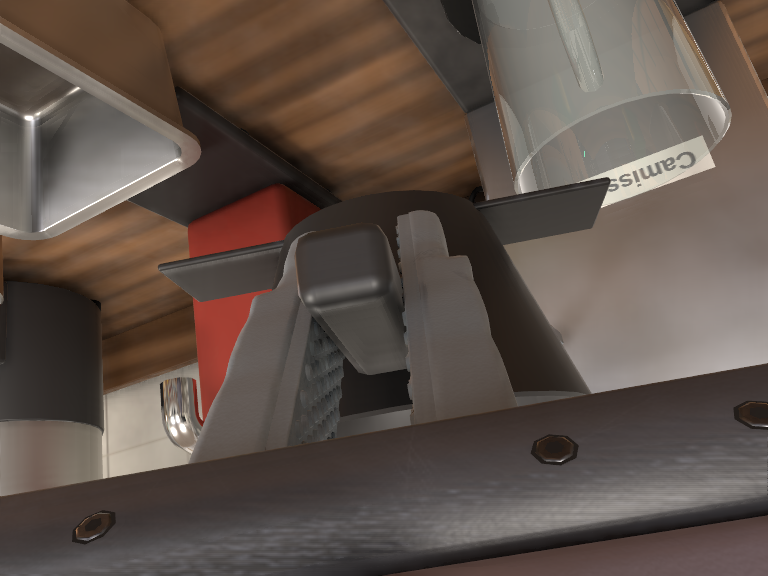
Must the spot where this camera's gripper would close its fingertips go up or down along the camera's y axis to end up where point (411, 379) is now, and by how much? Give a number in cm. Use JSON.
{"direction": "down", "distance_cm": 2.3}

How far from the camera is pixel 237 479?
7.4 cm

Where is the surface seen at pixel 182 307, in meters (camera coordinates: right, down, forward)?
(-0.285, 0.028, 0.922)

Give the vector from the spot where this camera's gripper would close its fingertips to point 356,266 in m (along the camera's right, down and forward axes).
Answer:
(-0.002, 0.004, -0.068)

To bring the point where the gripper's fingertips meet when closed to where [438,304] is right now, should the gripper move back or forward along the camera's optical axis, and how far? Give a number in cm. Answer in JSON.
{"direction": "back", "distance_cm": 6.1}

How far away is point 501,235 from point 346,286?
6.01 inches

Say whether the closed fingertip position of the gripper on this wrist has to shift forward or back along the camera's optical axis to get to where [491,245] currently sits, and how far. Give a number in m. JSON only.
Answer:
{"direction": "forward", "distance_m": 0.034}

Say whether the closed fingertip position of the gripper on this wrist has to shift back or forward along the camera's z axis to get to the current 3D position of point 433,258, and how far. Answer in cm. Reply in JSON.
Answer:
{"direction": "back", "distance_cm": 4.0}

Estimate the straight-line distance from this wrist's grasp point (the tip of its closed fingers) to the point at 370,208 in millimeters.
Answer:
34

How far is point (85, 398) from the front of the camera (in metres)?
0.751

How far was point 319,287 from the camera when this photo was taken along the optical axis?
0.384 feet

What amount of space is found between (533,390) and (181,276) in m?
0.142

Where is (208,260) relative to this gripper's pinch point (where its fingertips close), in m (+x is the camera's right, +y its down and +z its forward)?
(-0.061, -0.002, 0.055)

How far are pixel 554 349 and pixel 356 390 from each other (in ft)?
0.216

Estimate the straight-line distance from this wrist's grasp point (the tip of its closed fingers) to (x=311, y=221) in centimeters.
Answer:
4.6

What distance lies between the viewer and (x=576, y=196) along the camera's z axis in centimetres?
23.5

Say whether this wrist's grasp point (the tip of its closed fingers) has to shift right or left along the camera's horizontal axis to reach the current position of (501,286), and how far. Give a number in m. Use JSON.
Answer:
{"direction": "right", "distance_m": 0.040}

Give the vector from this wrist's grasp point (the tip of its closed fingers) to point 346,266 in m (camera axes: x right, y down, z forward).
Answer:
(-0.003, 0.004, -0.068)

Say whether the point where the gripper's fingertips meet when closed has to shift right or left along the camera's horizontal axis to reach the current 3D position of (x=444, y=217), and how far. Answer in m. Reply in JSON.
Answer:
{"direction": "right", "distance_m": 0.023}

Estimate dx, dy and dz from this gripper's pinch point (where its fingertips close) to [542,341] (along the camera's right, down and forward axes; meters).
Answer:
(0.052, 0.024, 0.014)
